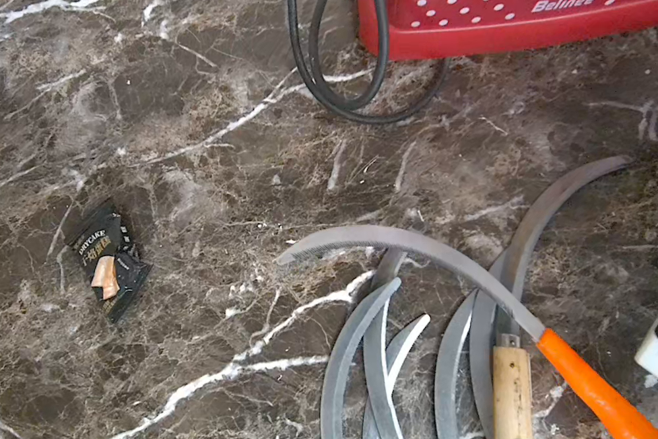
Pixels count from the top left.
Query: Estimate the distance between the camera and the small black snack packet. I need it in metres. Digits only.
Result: 0.344
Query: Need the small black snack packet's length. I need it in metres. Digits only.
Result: 0.076
